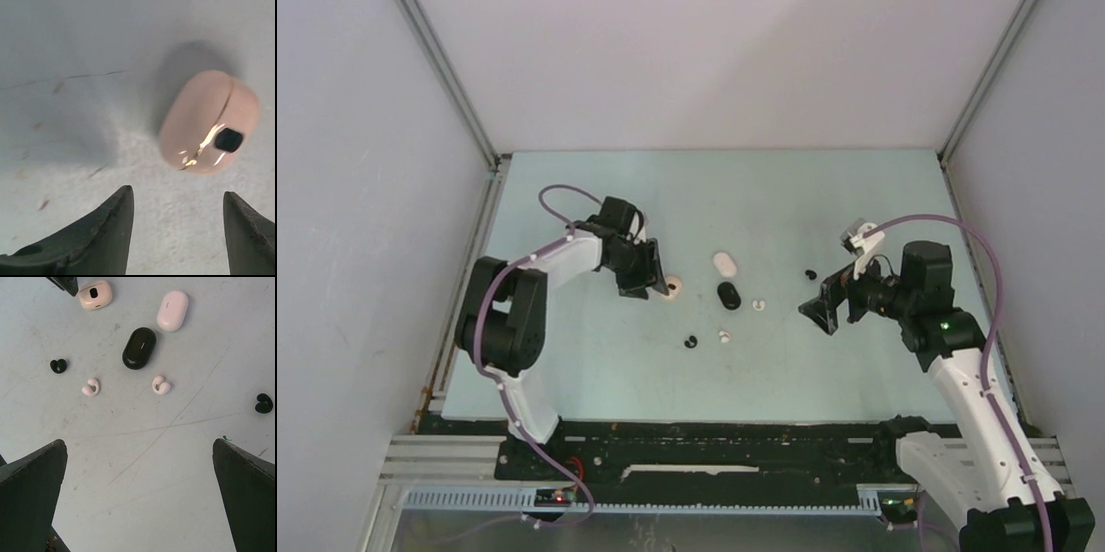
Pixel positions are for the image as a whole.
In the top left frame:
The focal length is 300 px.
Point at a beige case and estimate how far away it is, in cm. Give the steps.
Position in the image: (210, 122)
Endpoints: (182, 169), (235, 79)
Span in the image = sqrt((235 - 182)^2 + (169 - 79)^2) = 104 px
Real span: about 5.0 cm
Depth = focal length * real span / span in the image = 300 * 5.0 / 104 = 14.4 cm
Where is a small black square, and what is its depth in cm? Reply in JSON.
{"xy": [228, 139], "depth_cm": 14.6}
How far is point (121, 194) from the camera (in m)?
0.136
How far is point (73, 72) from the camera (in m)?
0.122
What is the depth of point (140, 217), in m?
0.184
